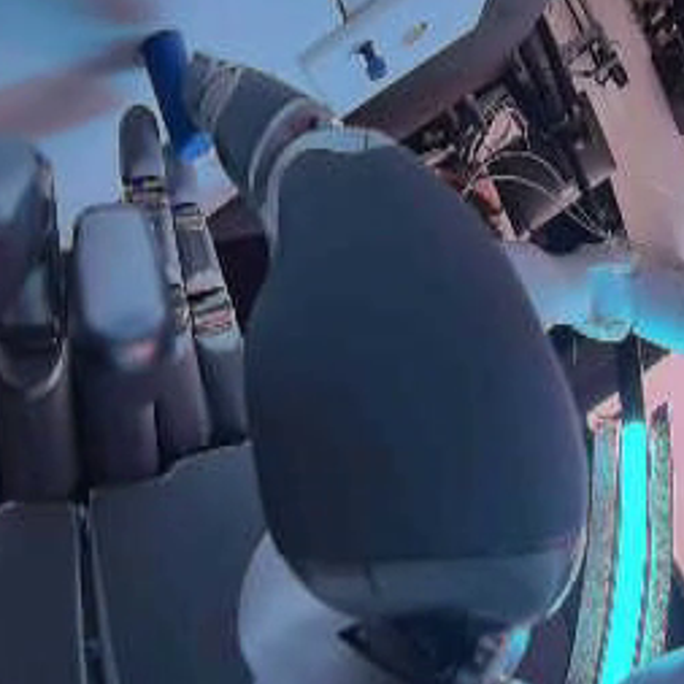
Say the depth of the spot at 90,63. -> 9.1 centimetres
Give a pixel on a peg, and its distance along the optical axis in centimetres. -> 166,82, 9.7 centimetres
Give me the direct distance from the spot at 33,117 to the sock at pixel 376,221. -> I can't spot any sock.
